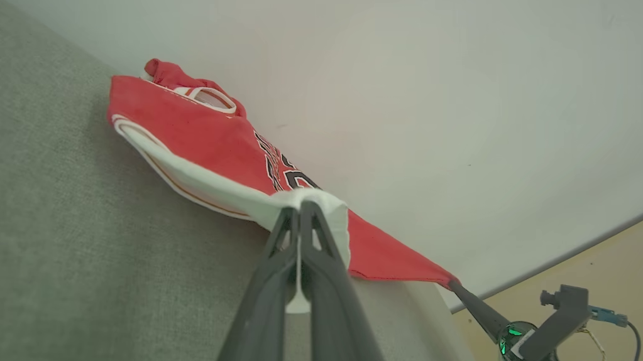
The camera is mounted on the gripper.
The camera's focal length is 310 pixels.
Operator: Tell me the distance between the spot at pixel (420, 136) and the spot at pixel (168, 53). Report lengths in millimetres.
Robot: 432 mm
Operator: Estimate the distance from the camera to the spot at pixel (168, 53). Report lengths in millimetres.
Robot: 366 mm
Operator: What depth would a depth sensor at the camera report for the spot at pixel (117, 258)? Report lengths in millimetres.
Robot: 140 mm
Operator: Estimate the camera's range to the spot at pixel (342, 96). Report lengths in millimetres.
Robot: 485 mm
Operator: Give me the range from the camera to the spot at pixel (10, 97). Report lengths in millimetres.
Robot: 152 mm
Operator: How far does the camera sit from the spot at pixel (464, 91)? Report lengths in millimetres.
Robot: 545 mm
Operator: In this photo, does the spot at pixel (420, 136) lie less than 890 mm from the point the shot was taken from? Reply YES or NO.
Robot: YES
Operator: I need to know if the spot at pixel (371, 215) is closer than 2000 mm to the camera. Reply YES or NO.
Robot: YES
